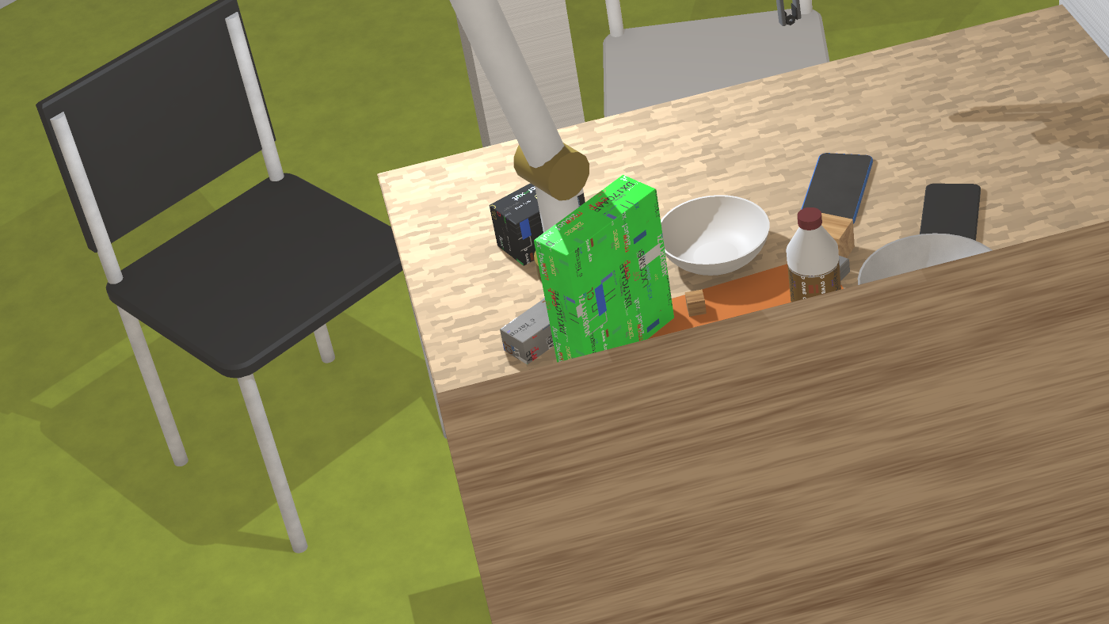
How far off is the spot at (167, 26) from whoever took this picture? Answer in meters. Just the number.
5.3

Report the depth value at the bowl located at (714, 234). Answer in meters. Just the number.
2.8

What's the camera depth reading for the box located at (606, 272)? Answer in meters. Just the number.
2.5

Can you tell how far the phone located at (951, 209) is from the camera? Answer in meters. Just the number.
2.7

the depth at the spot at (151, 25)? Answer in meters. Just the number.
5.3

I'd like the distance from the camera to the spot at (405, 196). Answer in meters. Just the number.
2.9

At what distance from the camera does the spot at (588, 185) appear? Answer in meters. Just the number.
2.9

